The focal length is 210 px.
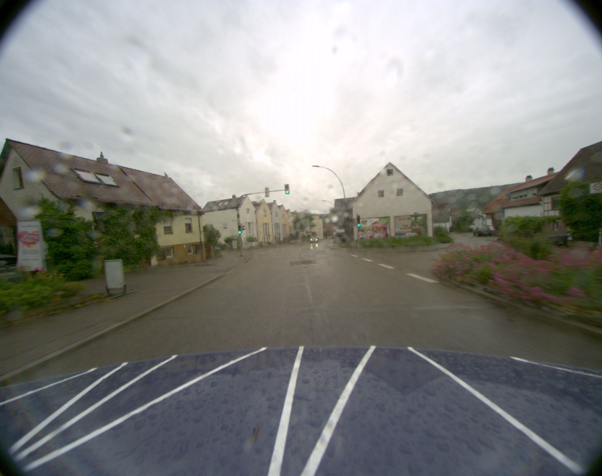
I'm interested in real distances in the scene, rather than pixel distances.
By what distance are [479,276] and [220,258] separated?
66.1ft

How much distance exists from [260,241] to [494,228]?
41320mm

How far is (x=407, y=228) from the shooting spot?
80.5 feet

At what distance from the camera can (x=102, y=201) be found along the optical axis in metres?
12.0

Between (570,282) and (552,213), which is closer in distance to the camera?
(570,282)

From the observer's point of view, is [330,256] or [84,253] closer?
[84,253]

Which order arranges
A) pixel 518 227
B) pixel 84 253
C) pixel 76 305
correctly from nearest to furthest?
pixel 76 305 < pixel 84 253 < pixel 518 227

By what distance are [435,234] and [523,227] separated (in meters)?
7.82

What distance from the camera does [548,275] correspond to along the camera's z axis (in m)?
3.83

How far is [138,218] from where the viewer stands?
13815 mm

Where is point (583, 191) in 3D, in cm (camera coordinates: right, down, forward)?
(1832, -318, 1376)

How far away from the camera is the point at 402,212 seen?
80.7 feet

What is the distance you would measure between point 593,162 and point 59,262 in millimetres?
39424

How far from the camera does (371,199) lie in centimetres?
2472

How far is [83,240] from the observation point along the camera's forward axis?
10981mm

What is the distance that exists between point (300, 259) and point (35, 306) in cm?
1223

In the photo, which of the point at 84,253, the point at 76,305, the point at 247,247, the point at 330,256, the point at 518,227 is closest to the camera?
the point at 76,305

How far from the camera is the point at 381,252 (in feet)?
56.8

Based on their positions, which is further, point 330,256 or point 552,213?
point 552,213

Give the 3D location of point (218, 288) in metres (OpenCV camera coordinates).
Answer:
(-3.03, 1.74, 7.64)

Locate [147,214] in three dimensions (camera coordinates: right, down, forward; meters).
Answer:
(-10.42, -1.70, 14.20)

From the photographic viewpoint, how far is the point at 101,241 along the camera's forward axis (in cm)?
1171

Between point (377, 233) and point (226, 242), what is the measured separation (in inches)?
1128
